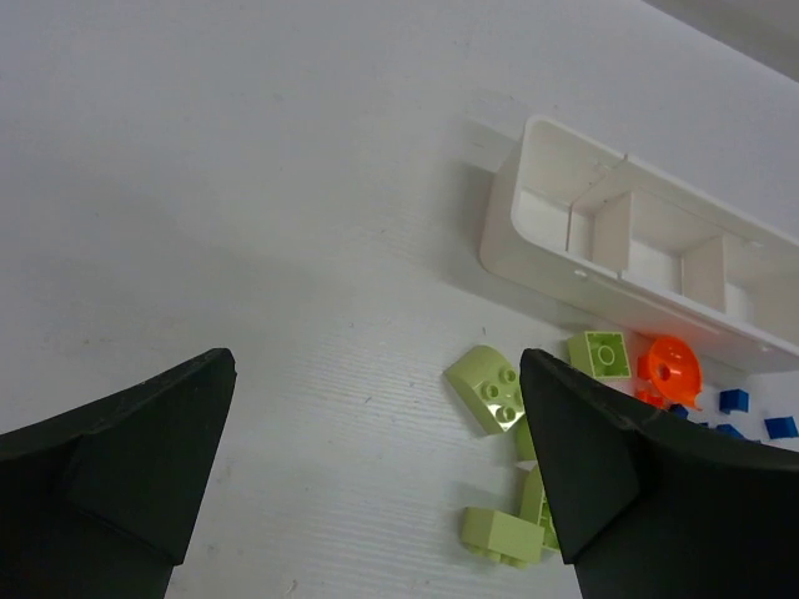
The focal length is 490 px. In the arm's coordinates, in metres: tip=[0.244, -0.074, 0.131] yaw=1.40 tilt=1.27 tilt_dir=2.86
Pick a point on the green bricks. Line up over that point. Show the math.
Green bricks: at (490, 388)
Where the gripper would land: (315, 419)
Error right in the image ≈ 0.099 m
Error up in the image ≈ 0.019 m
Image right, in the arm's axes = (cos(yaw), sin(yaw)) = (cos(1.40), sin(1.40)) = (0.170, 0.985)
Image up, in the arm's axes = (-sin(yaw), cos(yaw)) = (-0.985, 0.170)
Move = error right * image right + error up * image up = 0.099 * (0.170, 0.985) + 0.019 * (-0.985, 0.170) = (-0.002, 0.101) m
Target = tip + move = (0.244, -0.074) + (-0.002, 0.101) = (0.242, 0.027) m
Distance to move = sqrt((-0.002)^2 + 0.101^2) = 0.101 m
Lined up already (within 0.02 m)? 0.101 >= 0.02, so no
